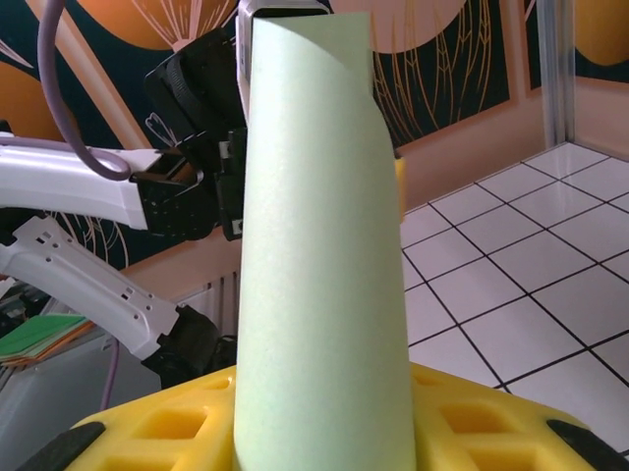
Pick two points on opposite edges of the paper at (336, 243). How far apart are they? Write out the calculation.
Physical span ≈ 2.8 cm
Edge pixels: (243, 247), (399, 241)
Apparent span = √((399 - 243)² + (247 - 241)²) = 156 px
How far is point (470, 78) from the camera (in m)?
0.728
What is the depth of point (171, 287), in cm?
82.1
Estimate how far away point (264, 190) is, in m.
0.067
